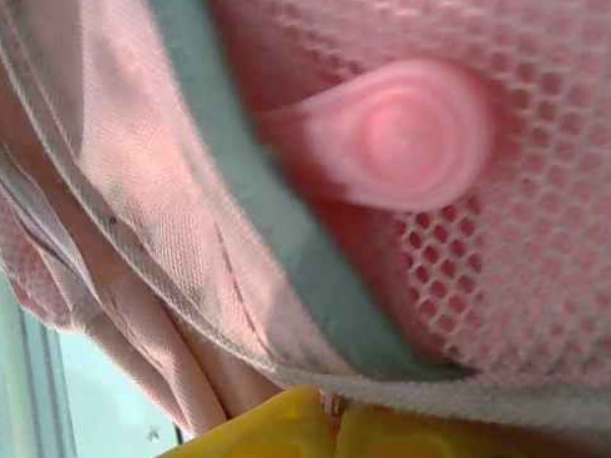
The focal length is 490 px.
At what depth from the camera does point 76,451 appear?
0.853 feet

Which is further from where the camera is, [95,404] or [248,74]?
[95,404]

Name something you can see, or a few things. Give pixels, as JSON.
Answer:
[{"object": "mesh pocket", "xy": [571, 175]}]

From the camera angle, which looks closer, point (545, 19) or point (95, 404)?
point (545, 19)

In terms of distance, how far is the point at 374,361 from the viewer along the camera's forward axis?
0.063m

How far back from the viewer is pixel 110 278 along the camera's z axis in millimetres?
120

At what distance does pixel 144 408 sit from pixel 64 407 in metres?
0.083

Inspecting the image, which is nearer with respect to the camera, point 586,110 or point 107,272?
point 586,110

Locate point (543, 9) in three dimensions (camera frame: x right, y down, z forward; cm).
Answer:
(2.2, -2.1, 4.5)

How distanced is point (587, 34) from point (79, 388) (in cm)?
27.6

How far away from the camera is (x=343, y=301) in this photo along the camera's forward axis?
6.2 centimetres

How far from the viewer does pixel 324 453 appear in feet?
0.215

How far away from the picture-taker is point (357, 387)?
0.067 m

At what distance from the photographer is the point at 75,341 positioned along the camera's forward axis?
0.847 feet

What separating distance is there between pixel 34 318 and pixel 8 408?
0.074m

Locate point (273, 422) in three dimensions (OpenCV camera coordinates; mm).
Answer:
(-5, 29, 75)

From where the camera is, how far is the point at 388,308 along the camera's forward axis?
0.200 feet
